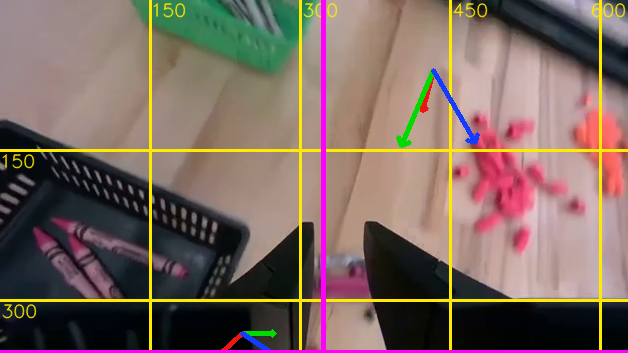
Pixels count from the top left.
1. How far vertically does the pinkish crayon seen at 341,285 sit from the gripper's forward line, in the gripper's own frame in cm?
10.7 centimeters down.
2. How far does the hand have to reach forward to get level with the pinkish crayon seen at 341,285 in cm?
Around 10.3 centimeters to go.
